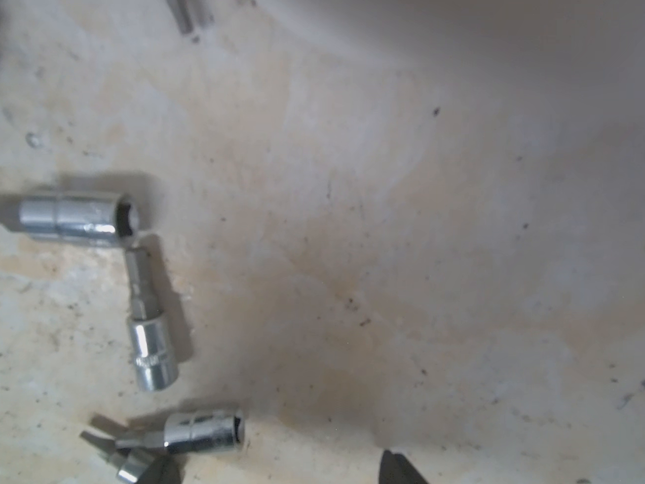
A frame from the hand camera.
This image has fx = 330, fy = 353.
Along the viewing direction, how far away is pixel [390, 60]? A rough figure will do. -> 7 cm
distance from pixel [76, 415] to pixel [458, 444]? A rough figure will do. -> 12 cm
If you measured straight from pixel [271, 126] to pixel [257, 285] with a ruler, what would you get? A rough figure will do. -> 4 cm
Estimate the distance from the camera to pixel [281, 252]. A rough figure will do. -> 8 cm
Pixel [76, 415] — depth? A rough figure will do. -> 9 cm
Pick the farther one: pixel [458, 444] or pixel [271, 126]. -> pixel [458, 444]
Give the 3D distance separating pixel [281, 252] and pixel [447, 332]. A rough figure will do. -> 5 cm
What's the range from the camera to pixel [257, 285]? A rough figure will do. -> 8 cm
